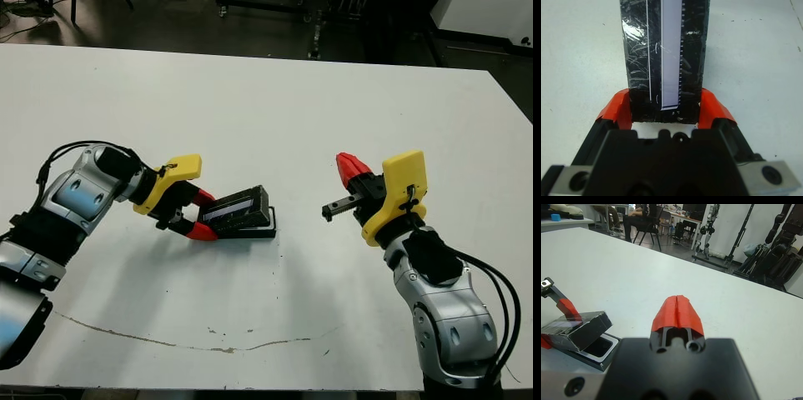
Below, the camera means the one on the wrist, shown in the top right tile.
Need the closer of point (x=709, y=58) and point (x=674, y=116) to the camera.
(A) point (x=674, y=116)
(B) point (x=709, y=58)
(A)
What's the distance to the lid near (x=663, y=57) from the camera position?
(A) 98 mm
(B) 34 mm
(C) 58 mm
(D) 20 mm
(A)
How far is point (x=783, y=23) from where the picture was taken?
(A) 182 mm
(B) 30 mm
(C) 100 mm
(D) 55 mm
(A)
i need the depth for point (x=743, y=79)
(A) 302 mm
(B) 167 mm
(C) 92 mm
(B)
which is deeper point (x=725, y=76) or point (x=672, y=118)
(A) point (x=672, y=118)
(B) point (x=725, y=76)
(B)
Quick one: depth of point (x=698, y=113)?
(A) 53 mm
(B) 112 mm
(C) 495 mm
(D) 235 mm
(B)
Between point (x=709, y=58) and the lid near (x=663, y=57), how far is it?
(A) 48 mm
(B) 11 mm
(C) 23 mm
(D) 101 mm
(D)
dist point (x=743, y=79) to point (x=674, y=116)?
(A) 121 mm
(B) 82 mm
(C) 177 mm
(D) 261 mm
(A)
